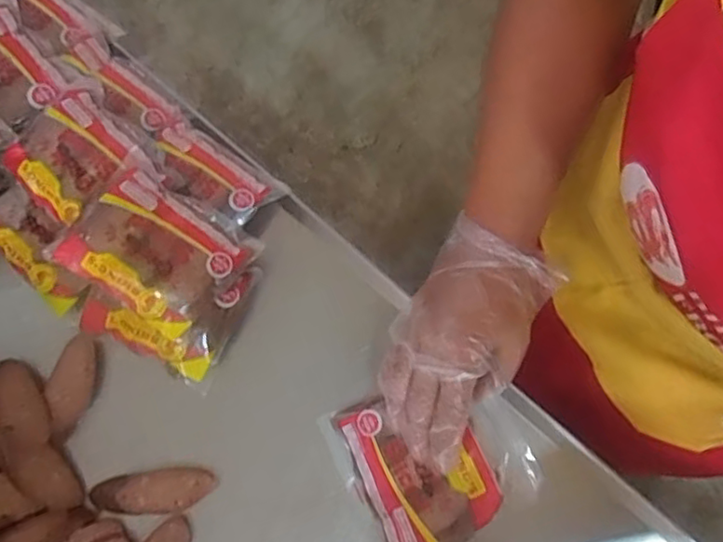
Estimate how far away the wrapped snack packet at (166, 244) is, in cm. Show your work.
Opposite edges: (85, 209), (215, 296)
Real size ~ 13.5 cm
Apparent size = sqrt((215 - 85)**2 + (296 - 209)**2) = 156 px
Focal length ~ 620 px
Distance = focal length * real size / apparent size = 620 * 13.5 / 156 = 53.7 cm
